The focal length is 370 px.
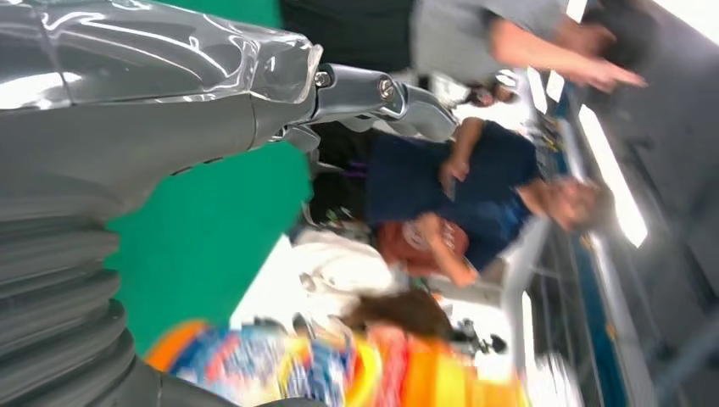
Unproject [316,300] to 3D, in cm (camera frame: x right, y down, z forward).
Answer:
(-12.6, 29.1, 107.2)

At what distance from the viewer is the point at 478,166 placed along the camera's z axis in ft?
4.471

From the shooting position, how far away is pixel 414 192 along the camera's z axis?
54.88 inches

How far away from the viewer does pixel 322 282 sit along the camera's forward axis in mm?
1046

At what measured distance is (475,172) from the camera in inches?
53.72

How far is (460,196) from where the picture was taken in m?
1.375

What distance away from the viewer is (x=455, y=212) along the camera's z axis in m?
1.385

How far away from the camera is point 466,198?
1372 millimetres

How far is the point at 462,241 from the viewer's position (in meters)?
1.447

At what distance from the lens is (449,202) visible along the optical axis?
1382 mm

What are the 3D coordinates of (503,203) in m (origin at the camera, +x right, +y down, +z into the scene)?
(0.533, 0.010, 1.356)
